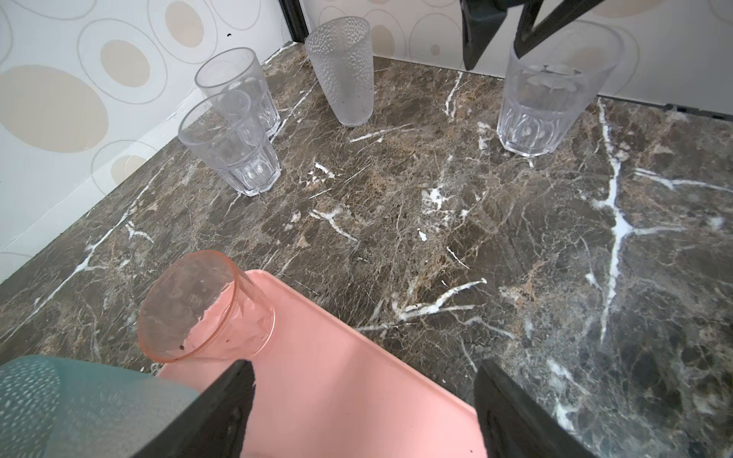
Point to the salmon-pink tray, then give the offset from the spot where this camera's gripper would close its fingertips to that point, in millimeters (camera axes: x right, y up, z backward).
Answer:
[337,377], offset (-21, -61, -114)

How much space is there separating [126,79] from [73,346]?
1.185 ft

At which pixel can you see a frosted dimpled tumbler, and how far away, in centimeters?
[343, 71], 29.9 centimeters

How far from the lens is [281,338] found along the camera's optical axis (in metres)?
0.232

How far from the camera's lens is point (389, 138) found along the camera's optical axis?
0.337 m

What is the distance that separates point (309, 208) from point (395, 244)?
0.371 feet

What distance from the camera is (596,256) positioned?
0.218m

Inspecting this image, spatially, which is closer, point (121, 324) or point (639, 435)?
point (639, 435)

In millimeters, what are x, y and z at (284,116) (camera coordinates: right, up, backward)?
(-125, 166, -407)

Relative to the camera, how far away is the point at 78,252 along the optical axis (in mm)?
346

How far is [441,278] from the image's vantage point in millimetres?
234

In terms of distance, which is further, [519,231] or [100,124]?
[100,124]

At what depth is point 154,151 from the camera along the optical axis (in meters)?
0.457

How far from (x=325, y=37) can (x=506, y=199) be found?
0.278m

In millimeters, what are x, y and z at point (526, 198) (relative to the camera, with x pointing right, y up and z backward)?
(162, 28, -256)

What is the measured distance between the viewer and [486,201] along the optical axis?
0.865 ft

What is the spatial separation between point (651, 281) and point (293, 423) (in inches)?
11.74

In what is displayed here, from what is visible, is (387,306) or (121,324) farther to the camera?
(121,324)

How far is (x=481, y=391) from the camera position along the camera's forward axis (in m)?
0.091

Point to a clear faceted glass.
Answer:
(547, 99)
